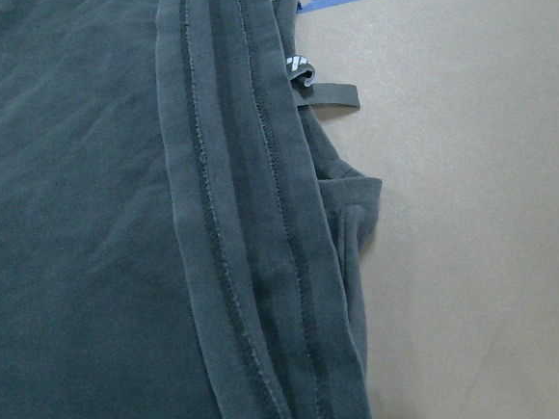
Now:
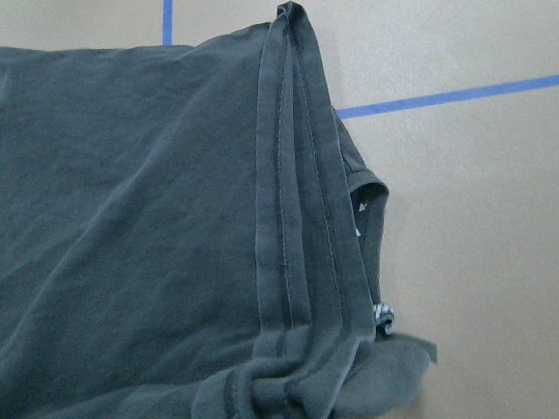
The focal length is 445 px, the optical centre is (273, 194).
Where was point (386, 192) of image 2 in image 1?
moved
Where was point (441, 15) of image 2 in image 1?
out of view
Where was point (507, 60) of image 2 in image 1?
out of view
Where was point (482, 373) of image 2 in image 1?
out of view
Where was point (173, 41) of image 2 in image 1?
out of view
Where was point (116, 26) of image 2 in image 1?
out of view
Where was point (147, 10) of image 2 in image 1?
out of view
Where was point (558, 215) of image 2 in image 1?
out of view
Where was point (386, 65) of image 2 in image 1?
out of view
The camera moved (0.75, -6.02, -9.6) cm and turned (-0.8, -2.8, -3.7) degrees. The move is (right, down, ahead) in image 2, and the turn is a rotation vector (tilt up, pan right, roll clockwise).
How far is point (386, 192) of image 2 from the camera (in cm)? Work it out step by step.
In image 1: it moved, so can't triangulate
Depth by eye ~ 33.0 cm
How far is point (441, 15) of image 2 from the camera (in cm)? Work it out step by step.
In image 1: out of view, so can't triangulate
Depth by eye ~ 41.1 cm
